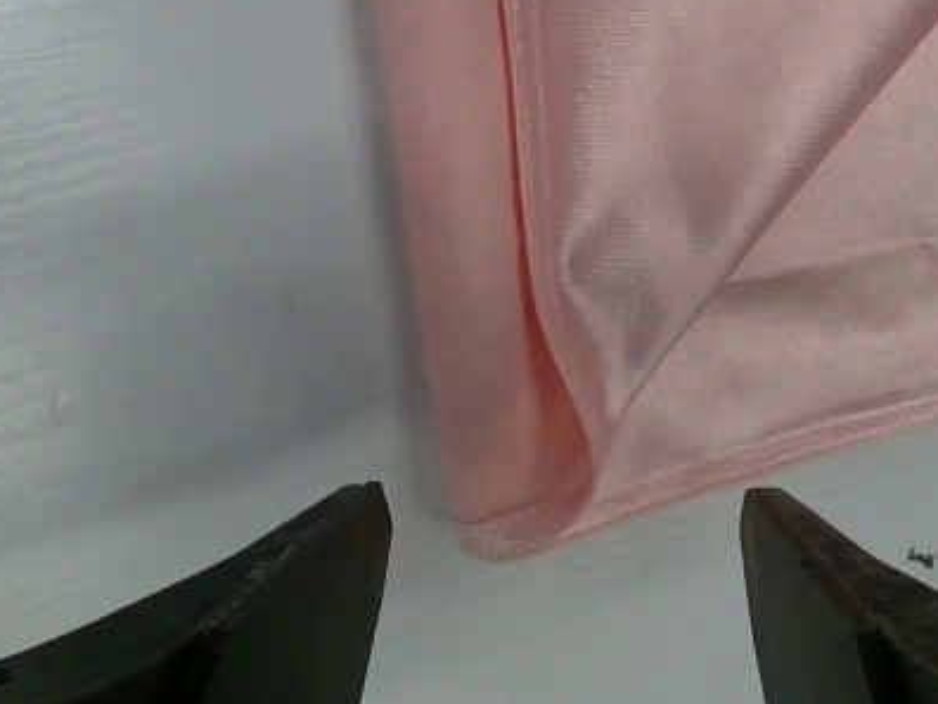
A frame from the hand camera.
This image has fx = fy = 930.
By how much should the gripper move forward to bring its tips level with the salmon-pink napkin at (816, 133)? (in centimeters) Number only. 8.6
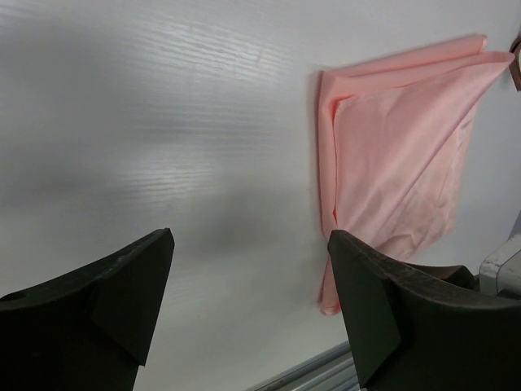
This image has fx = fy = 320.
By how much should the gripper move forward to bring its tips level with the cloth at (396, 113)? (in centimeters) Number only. 16.9
